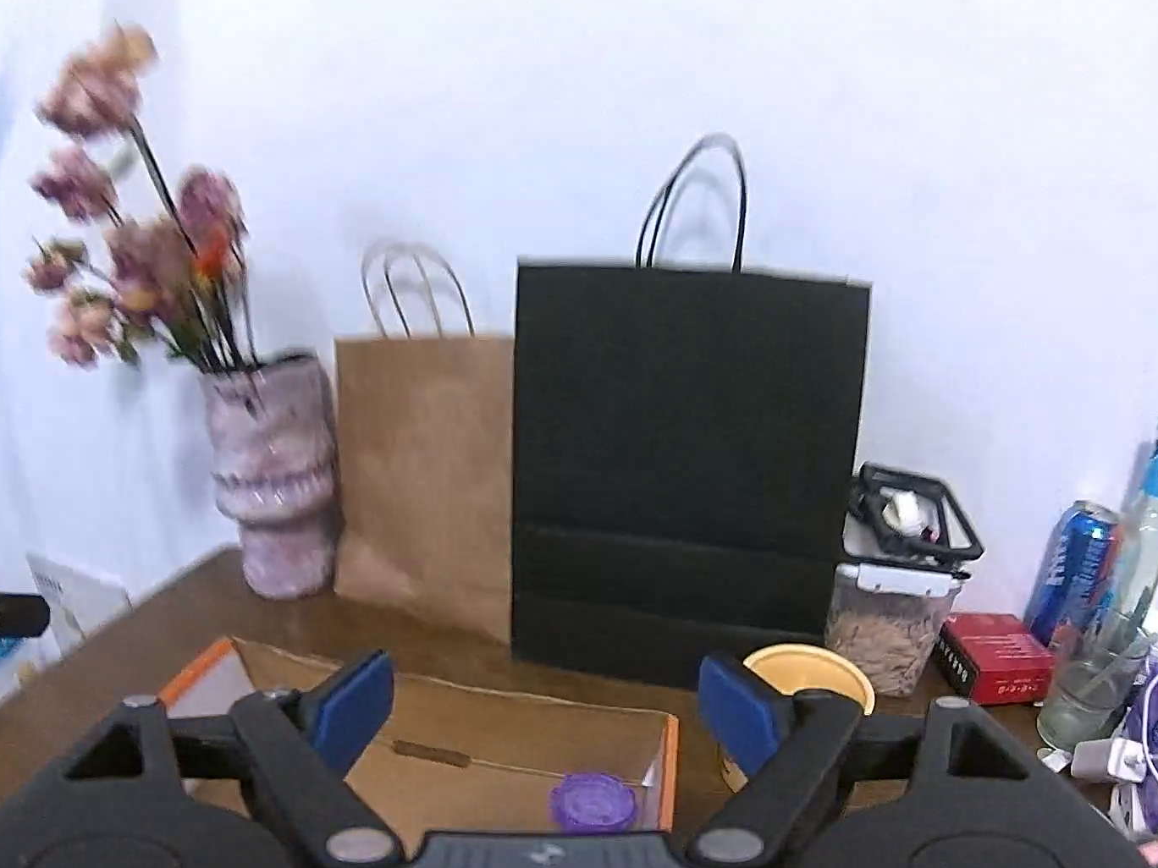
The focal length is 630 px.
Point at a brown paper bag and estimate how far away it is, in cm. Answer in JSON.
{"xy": [427, 408], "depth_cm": 54.1}
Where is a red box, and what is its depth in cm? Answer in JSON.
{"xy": [991, 660], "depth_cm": 43.3}
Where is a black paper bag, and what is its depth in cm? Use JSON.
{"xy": [685, 408], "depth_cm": 42.5}
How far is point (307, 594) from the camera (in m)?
0.63
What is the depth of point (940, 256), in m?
0.42
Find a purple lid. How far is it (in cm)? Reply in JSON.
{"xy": [587, 801], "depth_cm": 35.7}
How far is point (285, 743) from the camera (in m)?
0.07
